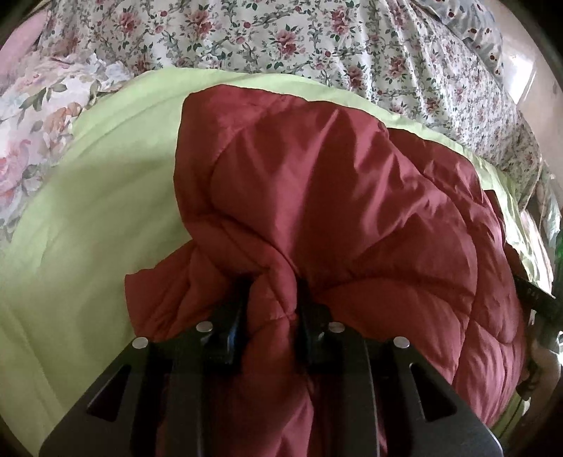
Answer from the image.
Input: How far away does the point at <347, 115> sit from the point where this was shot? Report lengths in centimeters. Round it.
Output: Approximately 11cm.
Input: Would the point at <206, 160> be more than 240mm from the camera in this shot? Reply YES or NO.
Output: NO.
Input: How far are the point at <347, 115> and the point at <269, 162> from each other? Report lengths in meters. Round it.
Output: Approximately 0.06m.
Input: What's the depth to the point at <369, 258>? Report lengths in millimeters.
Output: Approximately 104mm.
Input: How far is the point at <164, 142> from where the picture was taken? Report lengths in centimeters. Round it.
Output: Approximately 22cm.
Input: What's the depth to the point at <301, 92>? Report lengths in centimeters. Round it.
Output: Approximately 29cm.
